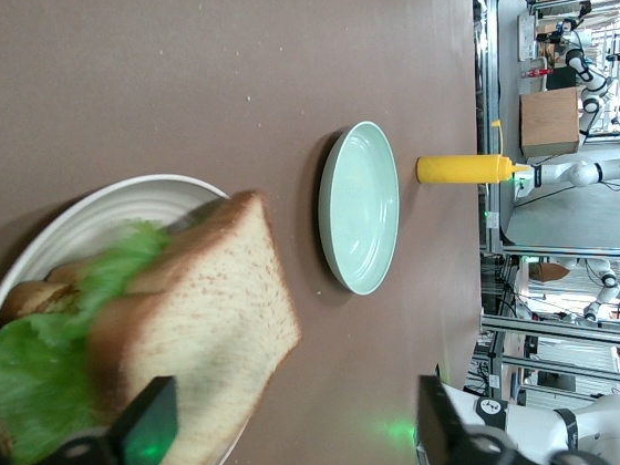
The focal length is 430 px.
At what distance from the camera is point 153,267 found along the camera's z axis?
0.665 ft

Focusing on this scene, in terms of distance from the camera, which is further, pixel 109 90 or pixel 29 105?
pixel 109 90

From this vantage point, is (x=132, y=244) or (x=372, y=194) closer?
(x=132, y=244)

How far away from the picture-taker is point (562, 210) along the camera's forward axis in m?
2.386

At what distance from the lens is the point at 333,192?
46.5 cm

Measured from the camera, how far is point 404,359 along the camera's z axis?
2.414 ft

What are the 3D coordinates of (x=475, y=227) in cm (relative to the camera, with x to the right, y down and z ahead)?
(54.3, -1.6, 138.4)

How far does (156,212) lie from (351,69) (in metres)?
0.343

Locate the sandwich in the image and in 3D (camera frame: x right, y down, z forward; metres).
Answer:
(177,331), at (-0.060, 0.045, 0.196)

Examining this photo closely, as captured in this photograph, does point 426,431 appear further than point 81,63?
No

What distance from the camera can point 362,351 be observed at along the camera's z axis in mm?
567

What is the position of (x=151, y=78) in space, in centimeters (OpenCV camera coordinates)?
(-9.7, -9.5, 26.4)

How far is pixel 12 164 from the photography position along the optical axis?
0.201 meters

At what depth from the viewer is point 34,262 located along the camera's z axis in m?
0.197

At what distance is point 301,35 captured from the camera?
1.347ft

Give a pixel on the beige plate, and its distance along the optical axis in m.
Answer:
(89,203), 0.213 m

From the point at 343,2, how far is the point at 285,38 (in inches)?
5.83

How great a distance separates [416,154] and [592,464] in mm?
704

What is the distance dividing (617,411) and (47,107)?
3.174 feet
